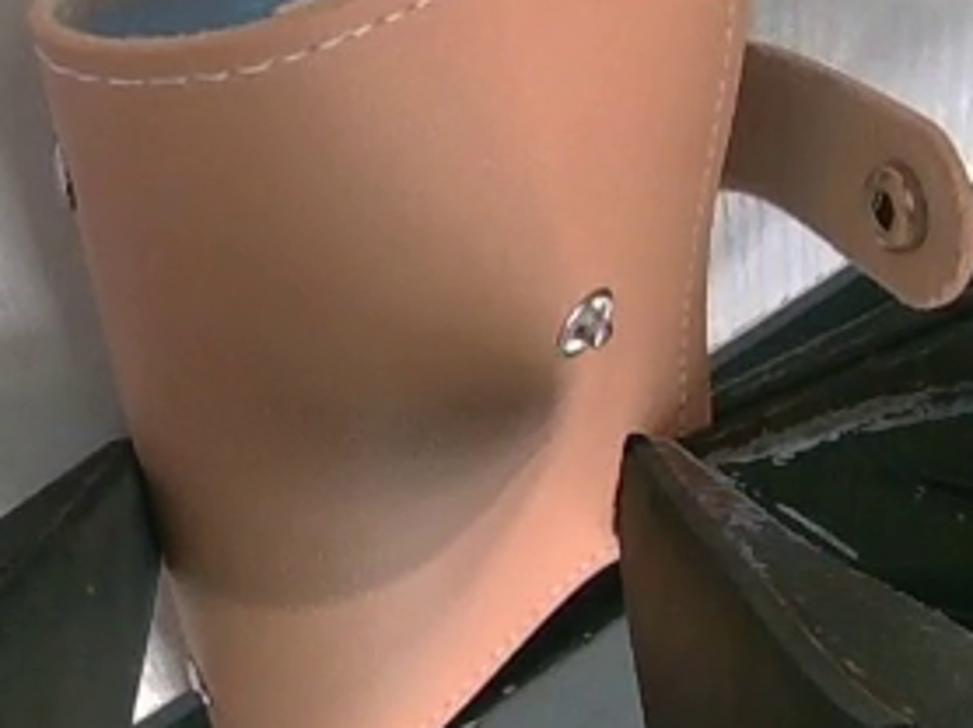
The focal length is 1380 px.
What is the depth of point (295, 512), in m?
0.136
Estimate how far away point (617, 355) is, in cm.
14.8
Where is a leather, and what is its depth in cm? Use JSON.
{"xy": [358, 197], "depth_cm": 11.5}
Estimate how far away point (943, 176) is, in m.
0.138
